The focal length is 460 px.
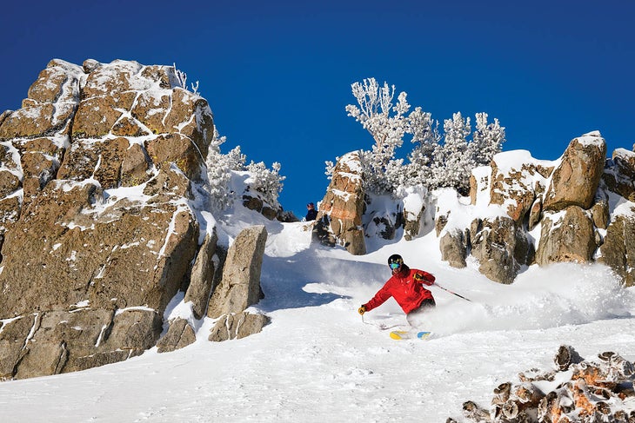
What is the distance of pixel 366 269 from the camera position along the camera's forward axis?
16.0 m

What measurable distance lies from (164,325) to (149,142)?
6040mm

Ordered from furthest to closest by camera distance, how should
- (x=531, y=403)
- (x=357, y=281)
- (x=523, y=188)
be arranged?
(x=523, y=188)
(x=357, y=281)
(x=531, y=403)

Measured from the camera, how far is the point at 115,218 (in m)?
12.1

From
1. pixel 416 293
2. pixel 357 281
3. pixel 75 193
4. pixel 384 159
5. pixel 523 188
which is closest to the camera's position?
pixel 416 293

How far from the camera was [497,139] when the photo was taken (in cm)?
2689

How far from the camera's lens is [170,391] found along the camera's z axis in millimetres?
6266

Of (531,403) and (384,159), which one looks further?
(384,159)

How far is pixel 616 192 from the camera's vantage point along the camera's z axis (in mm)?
18797

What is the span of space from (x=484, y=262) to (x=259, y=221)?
1250cm

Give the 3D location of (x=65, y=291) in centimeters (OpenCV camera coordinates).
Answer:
(-595, 189, 1089)

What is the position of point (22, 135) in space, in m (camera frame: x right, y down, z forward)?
(-9.02, -2.31, 14.08)

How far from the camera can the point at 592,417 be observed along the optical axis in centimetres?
289

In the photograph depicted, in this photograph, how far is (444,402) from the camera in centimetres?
450

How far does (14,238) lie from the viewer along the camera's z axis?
11984 millimetres

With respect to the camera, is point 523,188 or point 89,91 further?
point 523,188

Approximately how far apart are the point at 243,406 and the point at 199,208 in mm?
8751

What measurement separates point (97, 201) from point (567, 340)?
11.6 meters

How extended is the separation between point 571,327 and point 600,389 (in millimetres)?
5683

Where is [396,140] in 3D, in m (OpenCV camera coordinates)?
(4.44, -4.03, 26.00)

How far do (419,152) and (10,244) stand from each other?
2021 centimetres

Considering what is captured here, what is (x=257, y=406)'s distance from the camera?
512 cm

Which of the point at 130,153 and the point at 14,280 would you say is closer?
the point at 14,280
